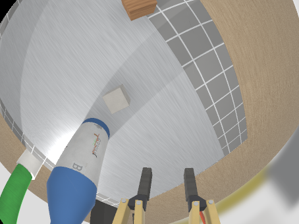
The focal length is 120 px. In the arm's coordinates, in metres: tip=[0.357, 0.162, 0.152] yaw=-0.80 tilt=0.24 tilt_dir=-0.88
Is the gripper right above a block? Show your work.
Block: at (116, 99)
Spot straight below the gripper: (156, 133)
Gap right in the image ≈ -0.053 m
Gap up in the image ≈ 0.080 m
Image right, in the arm's axes = (cos(yaw), sin(yaw)) = (cos(-0.80), sin(-0.80)) = (0.697, -0.717)
Image up, in the arm's axes = (-sin(yaw), cos(yaw)) = (0.717, 0.697)
Move = gap right × image right + gap up × image up = -0.053 × (0.697, -0.717) + 0.080 × (0.717, 0.697) = (0.020, 0.094) m
Target = tip + move = (0.357, 0.162) + (0.020, 0.094) = (0.377, 0.256) m
Length of the move = √(0.020² + 0.094²) = 0.096 m
Lined up (within 0.02 m)? 0.096 ≥ 0.02, so no
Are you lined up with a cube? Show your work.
Cube: at (138, 5)
Spot straight below the gripper: (156, 133)
Gap right in the image ≈ -0.021 m
Gap up in the image ≈ 0.198 m
Image right, in the arm's axes = (cos(yaw), sin(yaw)) = (cos(-0.80), sin(-0.80)) = (0.697, -0.717)
Image up, in the arm's axes = (-sin(yaw), cos(yaw)) = (0.717, 0.697)
Move = gap right × image right + gap up × image up = -0.021 × (0.697, -0.717) + 0.198 × (0.717, 0.697) = (0.127, 0.153) m
Target = tip + move = (0.357, 0.162) + (0.127, 0.153) = (0.484, 0.315) m
Length of the move = √(0.127² + 0.153²) = 0.199 m
Lined up (within 0.02 m)? 0.199 ≥ 0.02, so no
